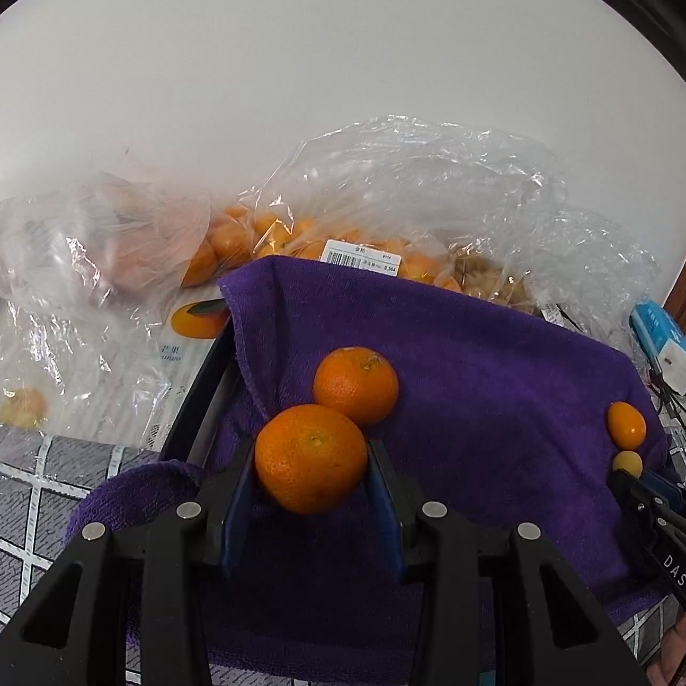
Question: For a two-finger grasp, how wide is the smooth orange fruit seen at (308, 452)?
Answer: 36 millimeters

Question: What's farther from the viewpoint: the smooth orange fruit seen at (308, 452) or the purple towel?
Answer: The purple towel

